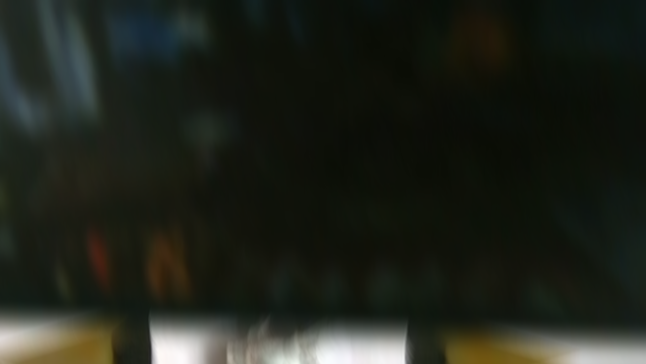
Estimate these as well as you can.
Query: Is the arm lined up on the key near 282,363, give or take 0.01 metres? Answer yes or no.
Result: no
